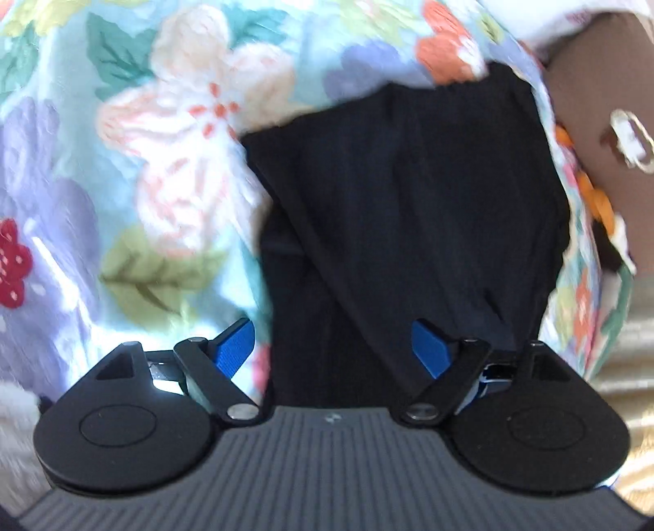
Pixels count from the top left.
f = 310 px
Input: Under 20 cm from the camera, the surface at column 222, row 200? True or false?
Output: true
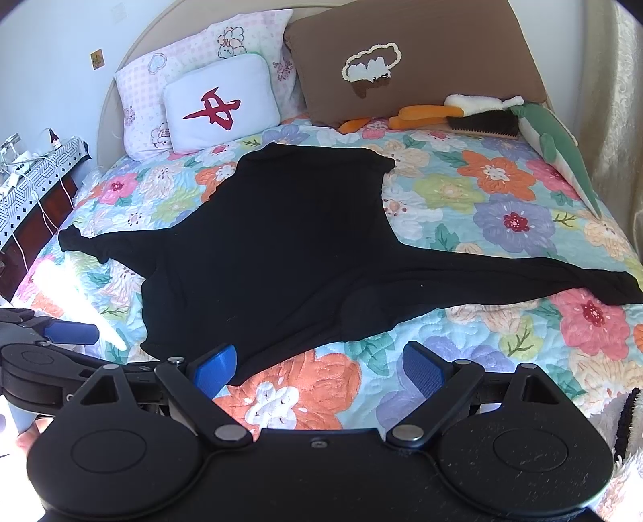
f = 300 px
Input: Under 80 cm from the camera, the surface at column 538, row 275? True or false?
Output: true
